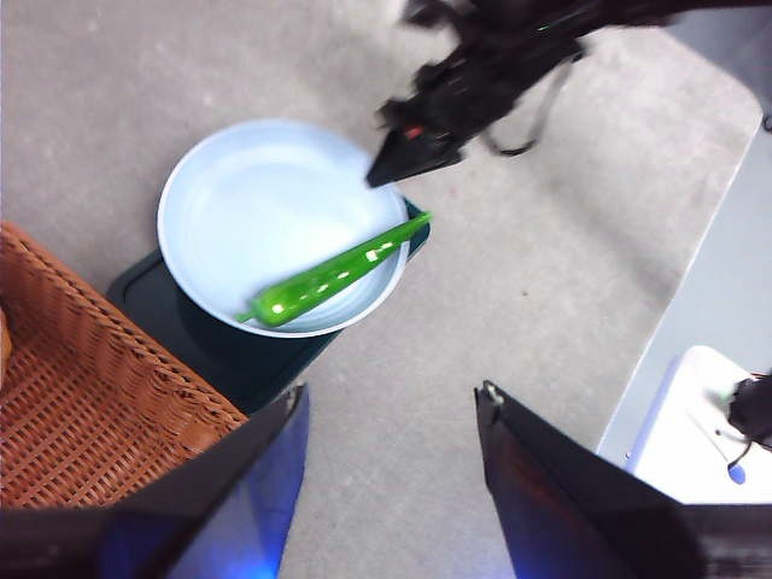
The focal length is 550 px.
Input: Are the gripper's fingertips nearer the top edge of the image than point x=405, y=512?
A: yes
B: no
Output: A
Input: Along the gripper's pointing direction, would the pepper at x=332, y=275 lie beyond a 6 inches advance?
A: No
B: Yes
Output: B
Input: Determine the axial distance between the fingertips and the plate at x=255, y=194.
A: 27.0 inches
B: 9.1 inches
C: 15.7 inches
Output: C
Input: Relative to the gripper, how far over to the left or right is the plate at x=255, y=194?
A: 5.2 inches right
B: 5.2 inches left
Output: B
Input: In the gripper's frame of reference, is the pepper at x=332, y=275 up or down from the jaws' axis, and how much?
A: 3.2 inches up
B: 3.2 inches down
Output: B
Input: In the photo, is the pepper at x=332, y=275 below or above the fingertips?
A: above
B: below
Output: A
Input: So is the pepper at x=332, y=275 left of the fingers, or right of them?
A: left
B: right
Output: A
